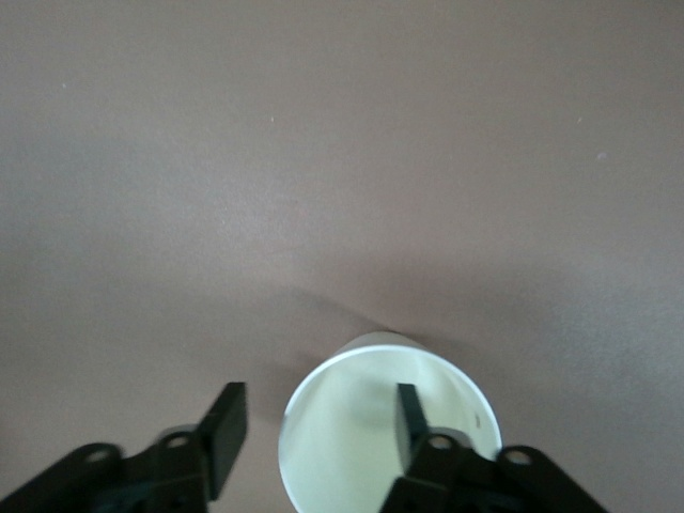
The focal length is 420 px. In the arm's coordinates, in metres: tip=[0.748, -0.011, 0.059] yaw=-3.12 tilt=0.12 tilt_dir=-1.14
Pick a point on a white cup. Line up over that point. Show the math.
White cup: pixel (338, 453)
Going straight down, the gripper lands at: (330, 384)
Offset right in the image ≈ 0.004 m
Offset up in the image ≈ -0.025 m
Image right, in the arm's axes = (cos(yaw), sin(yaw)) = (cos(-3.12), sin(-3.12)) = (-1.000, -0.022)
Image up, in the arm's axes = (-sin(yaw), cos(yaw)) = (0.022, -1.000)
Move = offset right * image right + offset up * image up = 0.004 * (-1.000, -0.022) + (-0.025) * (0.022, -1.000) = (-0.005, 0.025) m
Goal = tip + move = (0.748, -0.011) + (-0.005, 0.025) = (0.743, 0.014) m
Length of the move = sqrt((-0.005)^2 + 0.025^2) = 0.025 m
Already lined up (within 0.02 m)? 0.025 >= 0.02, so no
